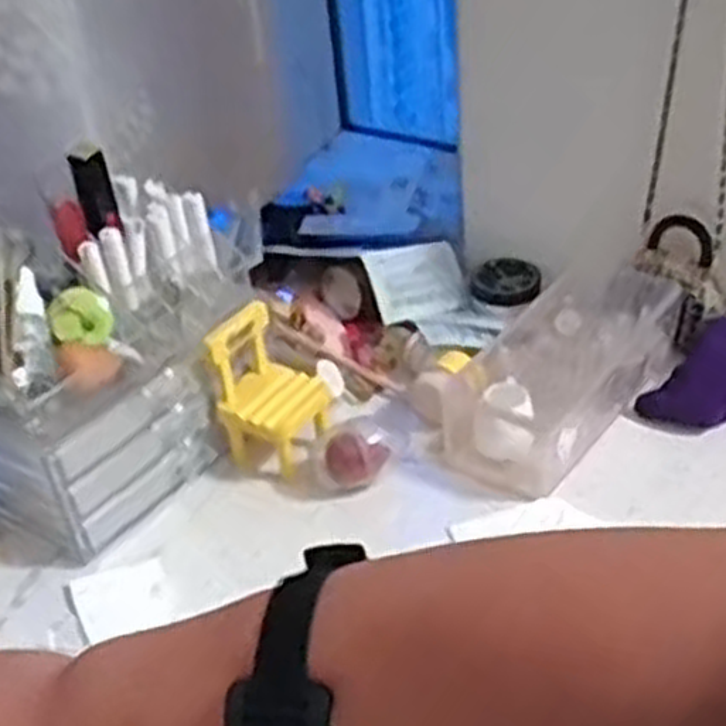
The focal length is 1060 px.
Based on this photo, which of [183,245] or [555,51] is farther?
[555,51]

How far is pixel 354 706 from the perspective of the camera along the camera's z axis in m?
0.31

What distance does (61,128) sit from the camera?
2.779 ft

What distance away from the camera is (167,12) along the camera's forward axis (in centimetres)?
103.6

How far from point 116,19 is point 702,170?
1.753ft

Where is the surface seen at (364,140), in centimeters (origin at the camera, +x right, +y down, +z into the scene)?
(0.6, -24.8, 131.6)

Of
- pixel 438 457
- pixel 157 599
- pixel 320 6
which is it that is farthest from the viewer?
pixel 320 6

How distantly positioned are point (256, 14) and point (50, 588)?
554mm

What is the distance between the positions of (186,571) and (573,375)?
1.126 feet

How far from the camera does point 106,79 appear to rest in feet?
3.48

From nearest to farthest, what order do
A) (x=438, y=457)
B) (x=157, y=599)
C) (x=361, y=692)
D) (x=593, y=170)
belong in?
1. (x=361, y=692)
2. (x=157, y=599)
3. (x=438, y=457)
4. (x=593, y=170)

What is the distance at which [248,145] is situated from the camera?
1096mm

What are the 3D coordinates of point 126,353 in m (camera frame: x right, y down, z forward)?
(-0.163, -0.002, 0.769)

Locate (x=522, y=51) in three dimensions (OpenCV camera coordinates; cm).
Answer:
(14.4, -26.4, 99.3)

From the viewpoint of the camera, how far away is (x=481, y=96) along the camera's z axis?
1.05 m

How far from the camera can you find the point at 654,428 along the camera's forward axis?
33.25 inches

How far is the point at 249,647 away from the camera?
0.33 m

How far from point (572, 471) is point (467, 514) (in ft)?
0.32

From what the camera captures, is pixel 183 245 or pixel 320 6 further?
pixel 320 6

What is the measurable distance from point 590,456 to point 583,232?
22.1cm

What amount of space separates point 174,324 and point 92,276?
0.07m

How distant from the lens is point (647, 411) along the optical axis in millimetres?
862

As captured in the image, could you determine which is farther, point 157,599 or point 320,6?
point 320,6
